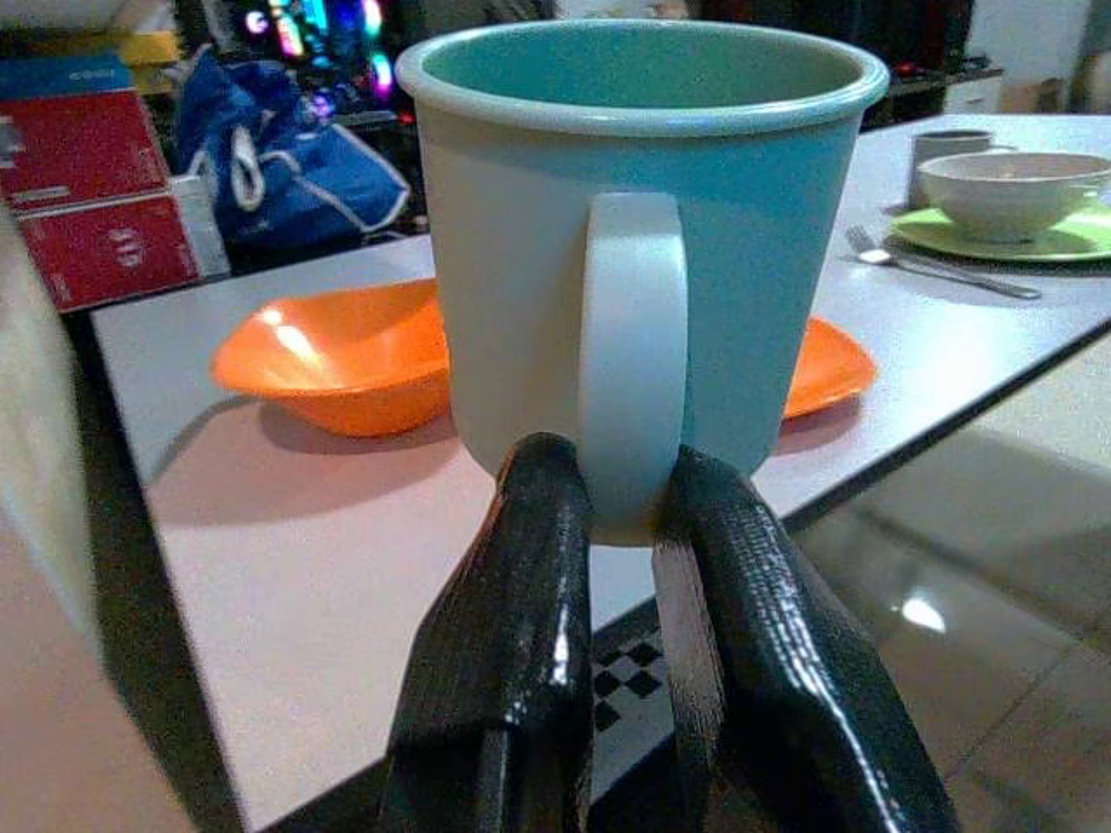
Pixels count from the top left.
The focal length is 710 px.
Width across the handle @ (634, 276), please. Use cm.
1.3 cm
